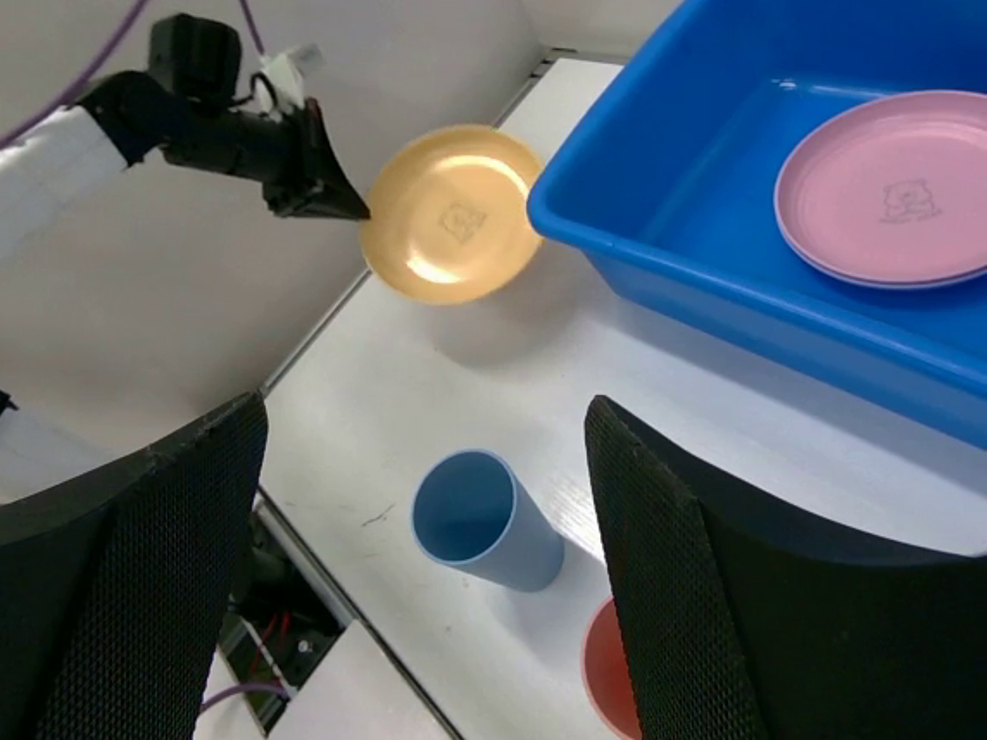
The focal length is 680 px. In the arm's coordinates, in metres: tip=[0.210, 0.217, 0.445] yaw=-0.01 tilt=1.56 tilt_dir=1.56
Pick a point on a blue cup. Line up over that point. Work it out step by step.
Blue cup: pixel (478, 523)
Where the gripper would land: (758, 717)
Gap right in the picture: about -0.170 m
Gap up in the picture: about 0.145 m
Picture right, in the arm's axes = (cos(yaw), sin(yaw)) = (cos(-0.01), sin(-0.01)) = (1.000, -0.010)
Picture up, in the arm's axes = (-sin(yaw), cos(yaw)) = (0.010, 1.000)
Move = gap right * picture right + gap up * picture up = -0.170 * (1.000, -0.010) + 0.145 * (0.010, 1.000) = (-0.169, 0.147) m
New position = tip + move = (0.210, 0.217) + (-0.169, 0.147) = (0.041, 0.364) m
Length of the move = sqrt((-0.169)^2 + 0.147^2) = 0.224 m
Already lined up (within 0.02 m)? 0.224 >= 0.02, so no
